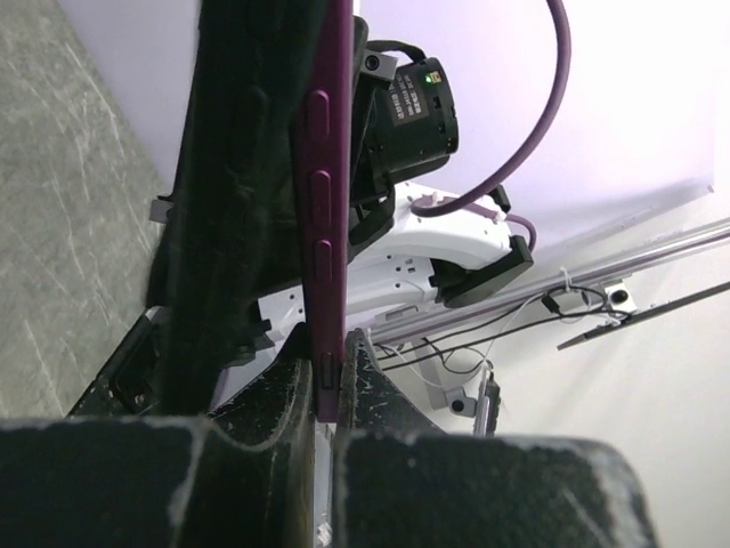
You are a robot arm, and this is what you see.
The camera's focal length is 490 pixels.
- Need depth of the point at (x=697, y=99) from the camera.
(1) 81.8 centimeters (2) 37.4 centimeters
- (1) 81.8 centimeters
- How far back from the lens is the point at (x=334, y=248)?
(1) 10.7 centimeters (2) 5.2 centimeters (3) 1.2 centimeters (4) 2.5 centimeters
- (1) 10.7 centimeters
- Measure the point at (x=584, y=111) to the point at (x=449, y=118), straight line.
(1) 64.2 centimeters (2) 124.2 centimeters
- (1) 64.2 centimeters
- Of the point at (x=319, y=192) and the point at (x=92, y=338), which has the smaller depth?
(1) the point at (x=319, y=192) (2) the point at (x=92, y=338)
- (1) the point at (x=319, y=192)
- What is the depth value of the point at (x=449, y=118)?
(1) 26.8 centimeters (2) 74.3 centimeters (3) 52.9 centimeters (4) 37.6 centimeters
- (1) 26.8 centimeters
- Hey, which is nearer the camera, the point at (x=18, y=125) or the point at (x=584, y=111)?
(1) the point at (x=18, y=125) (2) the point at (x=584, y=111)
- (1) the point at (x=18, y=125)
